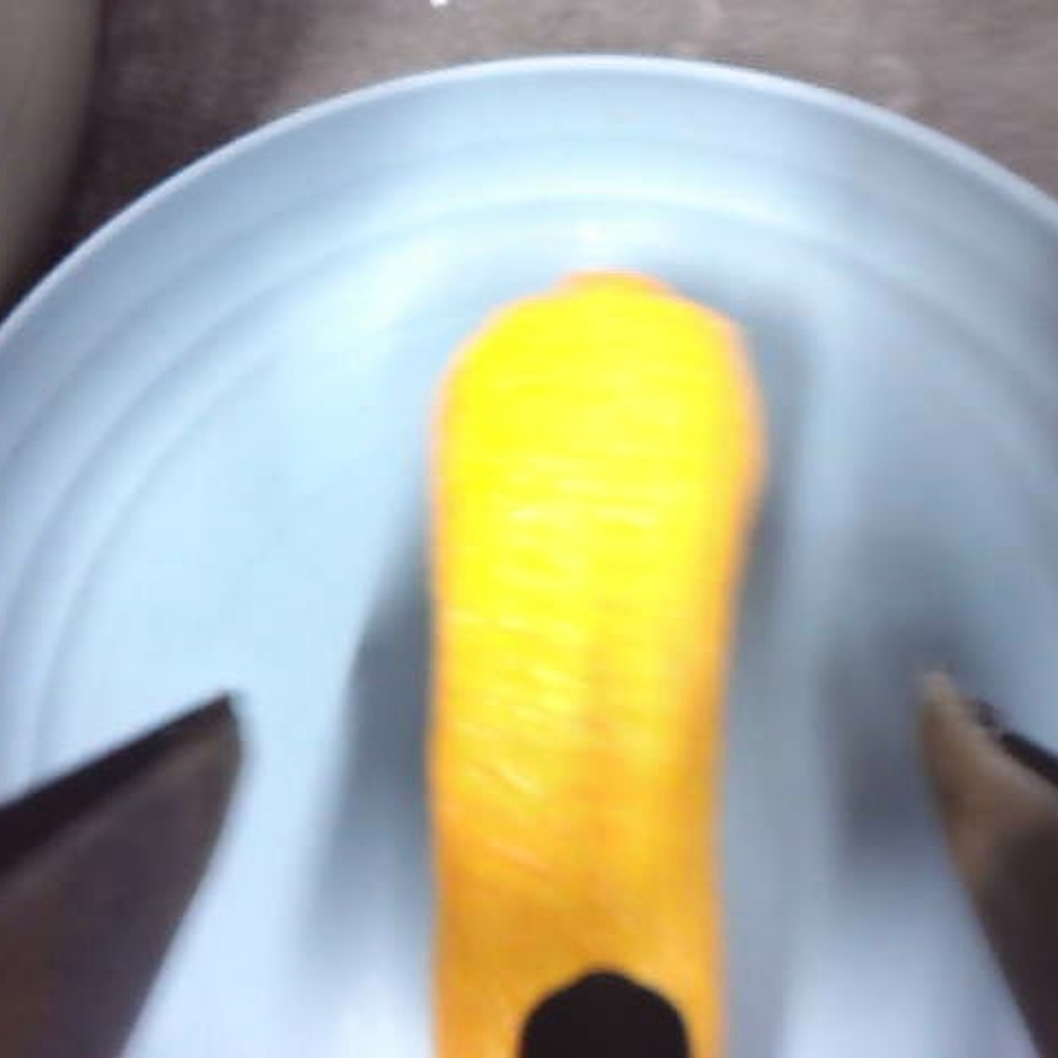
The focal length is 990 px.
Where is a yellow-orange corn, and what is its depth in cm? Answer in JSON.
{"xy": [598, 446], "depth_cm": 11.5}
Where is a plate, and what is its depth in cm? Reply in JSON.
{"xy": [157, 508], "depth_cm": 16.0}
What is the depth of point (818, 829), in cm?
9.4
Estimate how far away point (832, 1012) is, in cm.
9.0
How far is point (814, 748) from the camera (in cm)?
14.0
